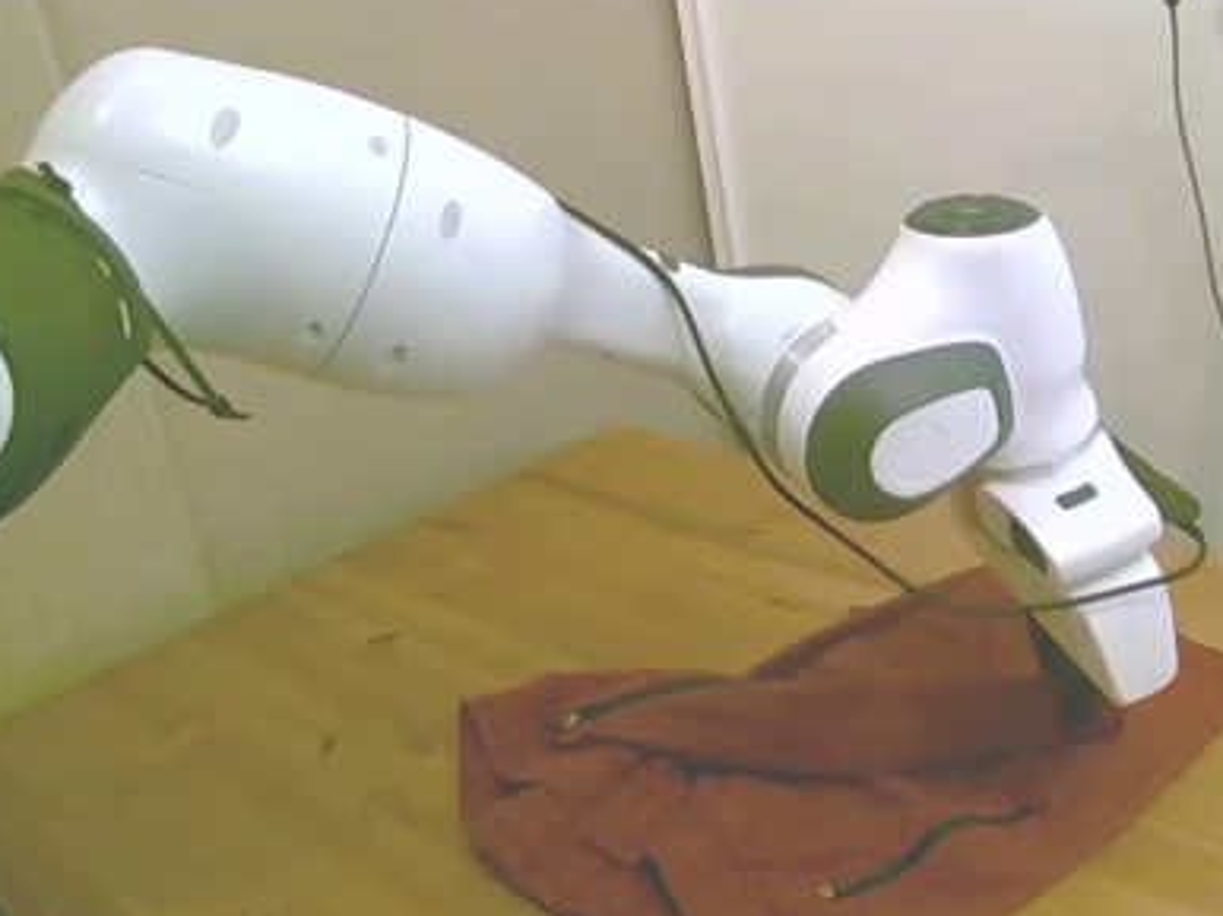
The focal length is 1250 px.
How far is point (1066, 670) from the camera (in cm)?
72.4
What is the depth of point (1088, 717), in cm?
75.2
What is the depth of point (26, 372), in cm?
35.1
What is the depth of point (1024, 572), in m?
0.705
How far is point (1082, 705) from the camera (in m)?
0.743
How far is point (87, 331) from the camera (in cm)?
37.1
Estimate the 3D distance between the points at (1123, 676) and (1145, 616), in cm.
3.3
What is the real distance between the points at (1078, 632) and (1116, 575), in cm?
5.1
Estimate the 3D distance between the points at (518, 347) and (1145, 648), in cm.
35.0
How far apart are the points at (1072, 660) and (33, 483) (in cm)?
54.4
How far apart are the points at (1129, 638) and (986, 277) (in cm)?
19.5
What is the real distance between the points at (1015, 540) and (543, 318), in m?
0.285
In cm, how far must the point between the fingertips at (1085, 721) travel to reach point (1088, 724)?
1.1
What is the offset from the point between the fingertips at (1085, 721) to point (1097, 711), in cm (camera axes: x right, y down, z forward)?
0.5, -1.0, -1.3
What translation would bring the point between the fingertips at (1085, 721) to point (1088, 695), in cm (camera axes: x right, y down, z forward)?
-0.4, -2.4, -2.5
